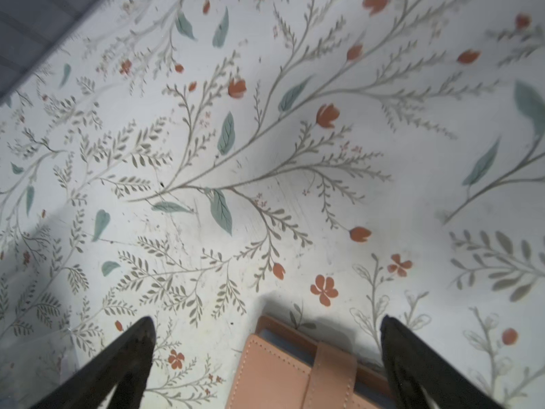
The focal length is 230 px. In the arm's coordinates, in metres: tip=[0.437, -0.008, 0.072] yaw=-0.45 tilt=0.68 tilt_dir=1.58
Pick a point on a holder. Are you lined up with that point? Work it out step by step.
Holder: pixel (290, 375)
Going straight down, the gripper lands at: (297, 293)
Error right in the picture ≈ -0.001 m
Error up in the picture ≈ -0.037 m
Picture right, in the arm's axes = (cos(yaw), sin(yaw)) = (cos(-0.45), sin(-0.45)) = (0.900, -0.435)
Picture up, in the arm's axes = (-sin(yaw), cos(yaw)) = (0.435, 0.900)
Move = error right * picture right + error up * picture up = -0.001 * (0.900, -0.435) + (-0.037) * (0.435, 0.900) = (-0.017, -0.033) m
Target = tip + move = (0.437, -0.008) + (-0.017, -0.033) = (0.420, -0.041) m
Length of the move = sqrt((-0.017)^2 + (-0.033)^2) = 0.037 m
Lined up (within 0.02 m)? 0.037 >= 0.02, so no
